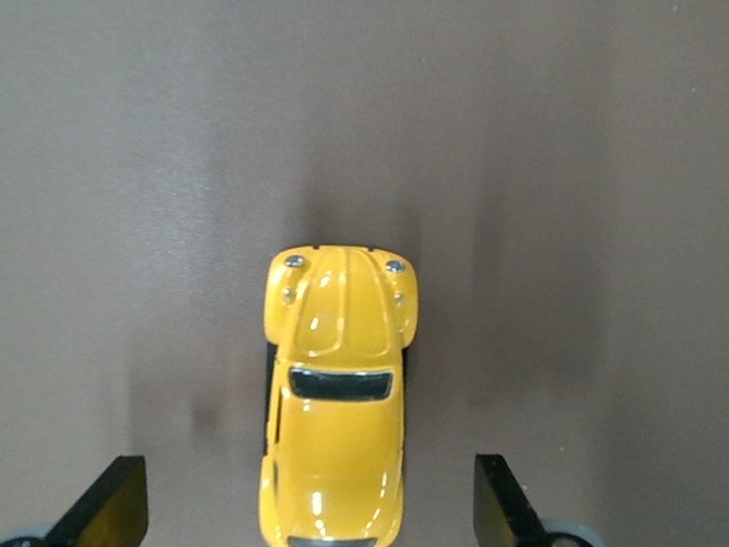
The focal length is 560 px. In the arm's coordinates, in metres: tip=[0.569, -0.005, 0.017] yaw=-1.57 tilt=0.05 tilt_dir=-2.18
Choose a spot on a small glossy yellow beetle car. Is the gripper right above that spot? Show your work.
Small glossy yellow beetle car: pixel (335, 414)
Where the gripper would land: (311, 465)
Offset right in the picture ≈ 0.007 m
Offset up in the picture ≈ 0.018 m
Picture right, in the arm's axes = (cos(yaw), sin(yaw)) = (cos(-1.57), sin(-1.57)) = (0.001, -1.000)
Picture up, in the arm's axes = (-sin(yaw), cos(yaw)) = (1.000, 0.001)
Move = offset right × picture right + offset up × picture up = 0.007 × (0.001, -1.000) + 0.018 × (1.000, 0.001) = (0.018, -0.007) m
Goal = tip + move = (0.569, -0.005) + (0.018, -0.007) = (0.587, -0.012) m
Length of the move = √(0.018² + (-0.007)²) = 0.019 m
Lined up (within 0.02 m)? 0.019 < 0.02, so yes
